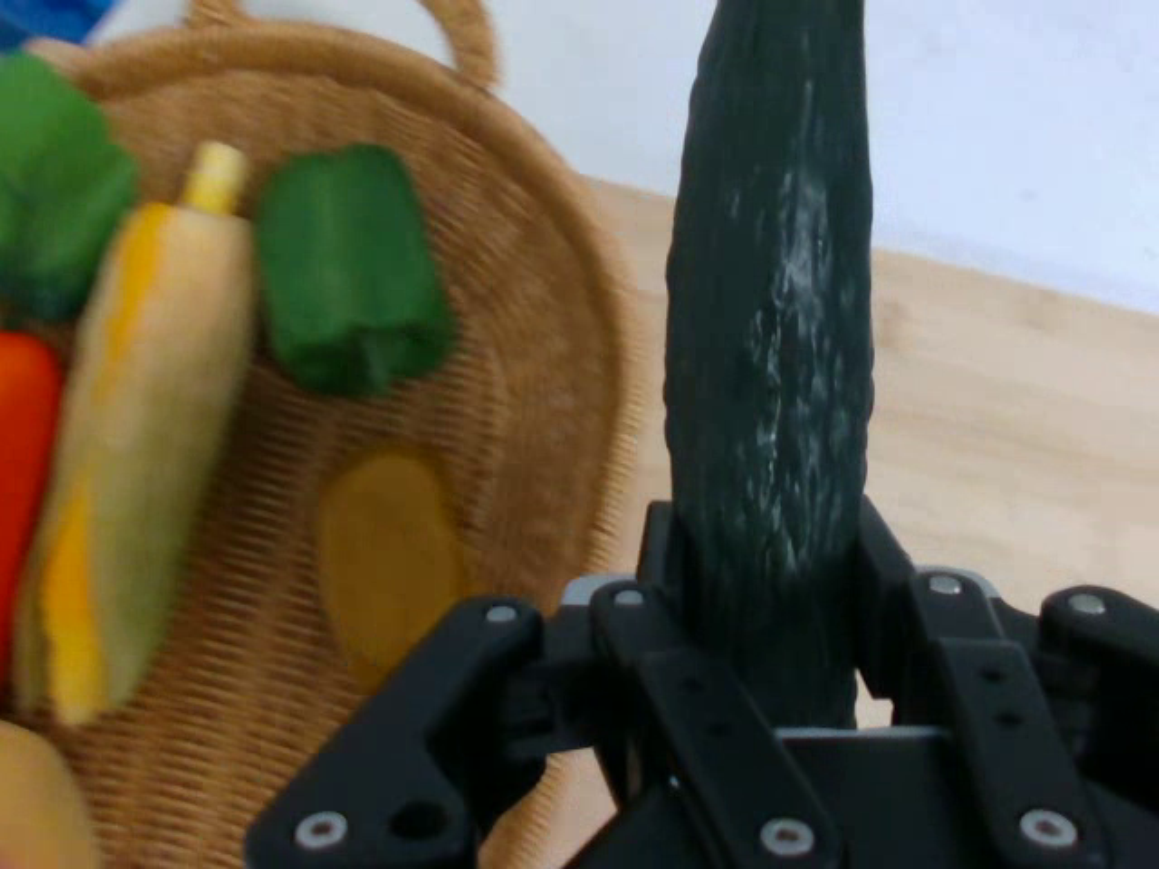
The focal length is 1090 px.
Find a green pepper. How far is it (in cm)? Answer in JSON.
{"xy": [355, 306], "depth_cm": 37.5}
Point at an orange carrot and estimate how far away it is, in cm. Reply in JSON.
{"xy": [29, 370], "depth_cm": 38.2}
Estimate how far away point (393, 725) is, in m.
0.120
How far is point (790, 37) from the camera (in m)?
0.169
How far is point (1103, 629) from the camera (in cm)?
14.5
